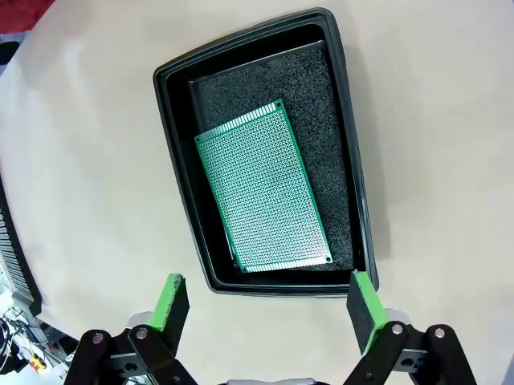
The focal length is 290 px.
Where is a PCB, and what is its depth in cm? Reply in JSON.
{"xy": [262, 191], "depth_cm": 21.2}
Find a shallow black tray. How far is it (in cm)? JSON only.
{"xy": [178, 168], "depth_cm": 21.3}
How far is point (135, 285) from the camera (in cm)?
34.0
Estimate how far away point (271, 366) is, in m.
0.29
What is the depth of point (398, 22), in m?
0.15
